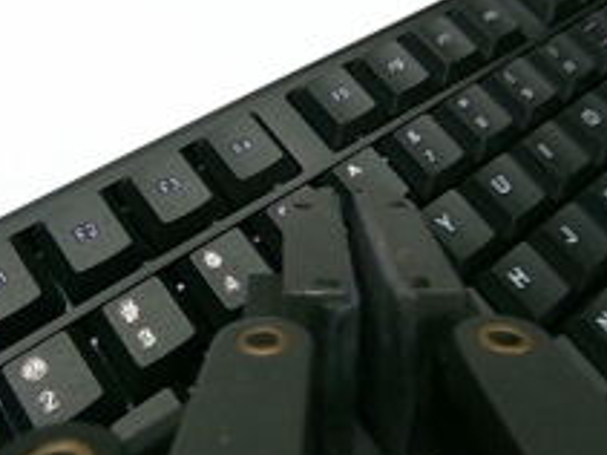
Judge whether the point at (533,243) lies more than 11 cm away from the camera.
Yes
